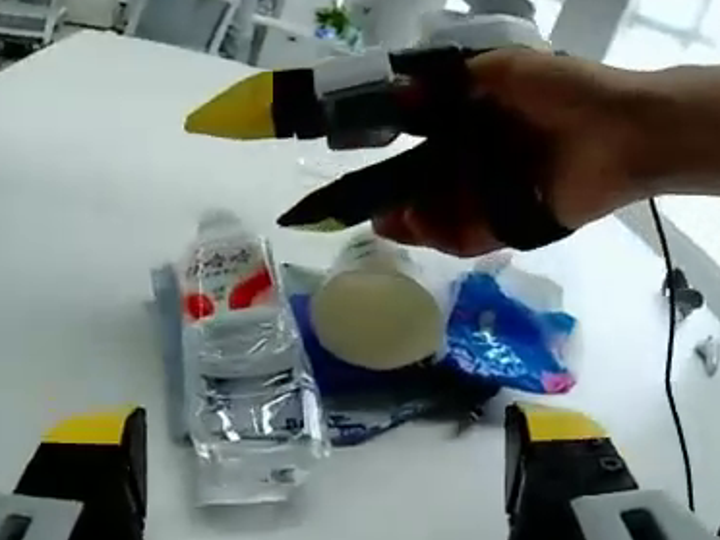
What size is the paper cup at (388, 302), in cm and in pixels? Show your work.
True span ~ 6.8 cm
Opposite edges: (352, 363), (413, 262)
Span in pixels = sqrt((413 - 352)**2 + (363 - 262)**2) = 118 px
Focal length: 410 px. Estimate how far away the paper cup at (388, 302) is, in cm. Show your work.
Depth = focal length * true span / span in pixels = 410 * 6.8 / 118 = 23.6 cm
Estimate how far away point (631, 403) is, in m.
0.33
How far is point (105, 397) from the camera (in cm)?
16.9
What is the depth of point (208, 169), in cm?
40.4
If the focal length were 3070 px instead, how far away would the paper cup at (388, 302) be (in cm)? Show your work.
Depth = focal length * true span / span in pixels = 3070 * 6.8 / 118 = 176.9 cm
